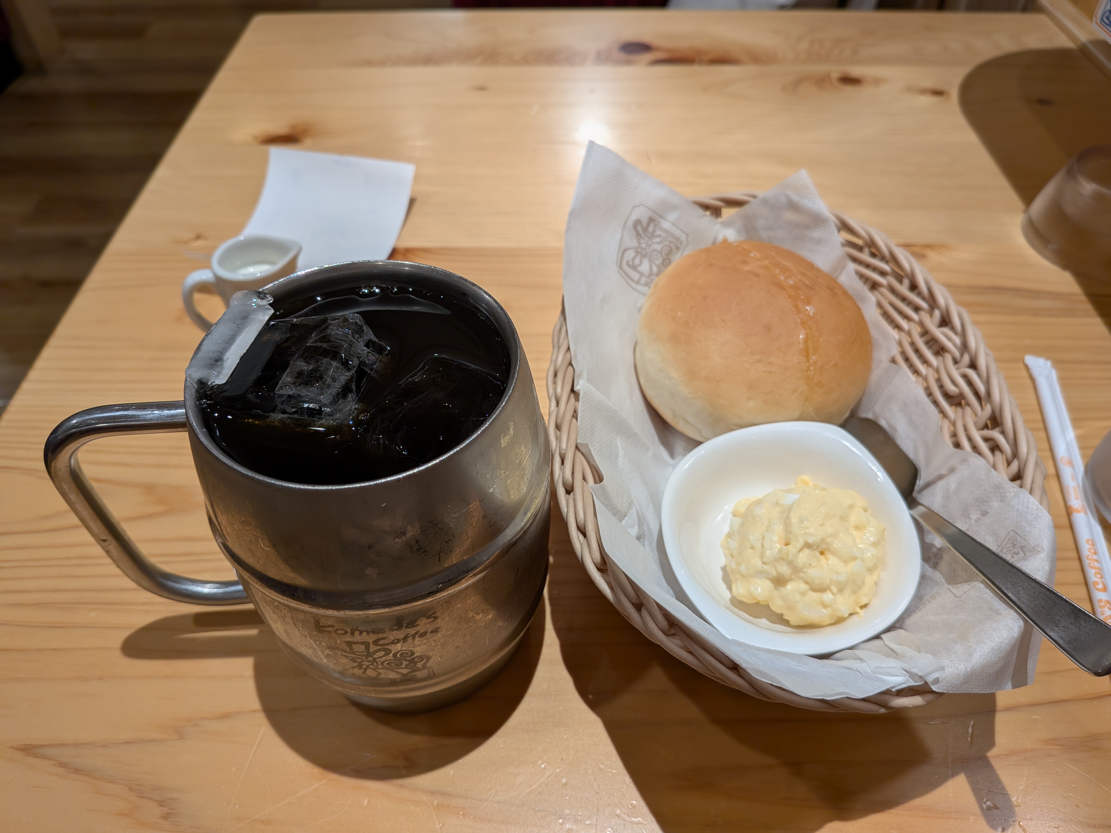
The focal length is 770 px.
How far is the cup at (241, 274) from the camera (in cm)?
35.6
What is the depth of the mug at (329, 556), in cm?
23.3
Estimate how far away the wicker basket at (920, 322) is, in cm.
29.3
